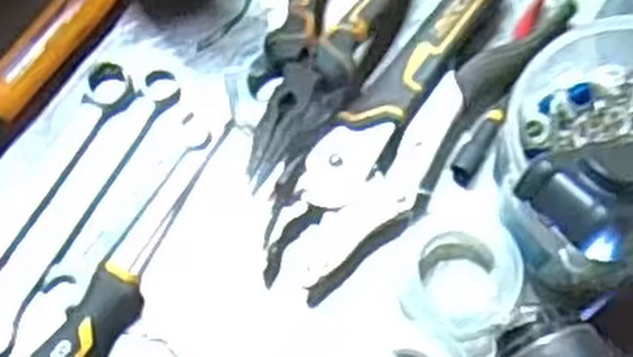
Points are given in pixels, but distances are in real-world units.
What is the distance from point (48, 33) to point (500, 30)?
0.246m

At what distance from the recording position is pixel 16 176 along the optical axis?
527mm

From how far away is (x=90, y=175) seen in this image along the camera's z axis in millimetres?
530

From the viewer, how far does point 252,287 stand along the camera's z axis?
0.508m

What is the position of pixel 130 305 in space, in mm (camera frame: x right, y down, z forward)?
(-91, 62, 494)

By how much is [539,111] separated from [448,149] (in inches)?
2.07

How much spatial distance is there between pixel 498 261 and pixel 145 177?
0.615ft

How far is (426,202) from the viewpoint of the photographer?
509 millimetres

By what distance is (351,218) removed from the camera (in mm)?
505

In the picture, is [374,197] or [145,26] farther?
[145,26]

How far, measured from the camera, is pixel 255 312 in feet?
1.646

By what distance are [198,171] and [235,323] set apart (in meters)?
0.084

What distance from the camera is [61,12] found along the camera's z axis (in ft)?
1.792

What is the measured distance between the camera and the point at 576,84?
0.501 metres

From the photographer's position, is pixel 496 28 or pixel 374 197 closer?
pixel 374 197

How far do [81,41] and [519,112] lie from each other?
0.785 ft

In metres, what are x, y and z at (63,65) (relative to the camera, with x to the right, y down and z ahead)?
(-0.138, -0.061, 0.550)

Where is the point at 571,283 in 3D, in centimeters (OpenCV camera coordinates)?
(12.2, 5.0, 48.0)

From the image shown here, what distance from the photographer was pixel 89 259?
511 mm

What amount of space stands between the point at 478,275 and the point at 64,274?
8.19 inches

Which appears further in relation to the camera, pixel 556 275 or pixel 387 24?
pixel 387 24
